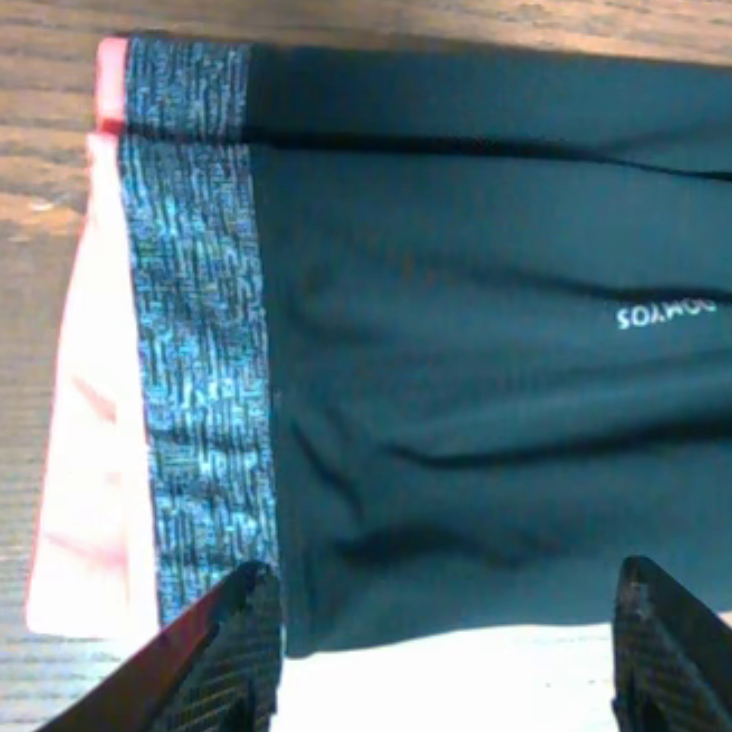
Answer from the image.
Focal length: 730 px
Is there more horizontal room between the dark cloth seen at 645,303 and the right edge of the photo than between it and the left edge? no
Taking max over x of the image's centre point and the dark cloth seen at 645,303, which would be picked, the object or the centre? the object
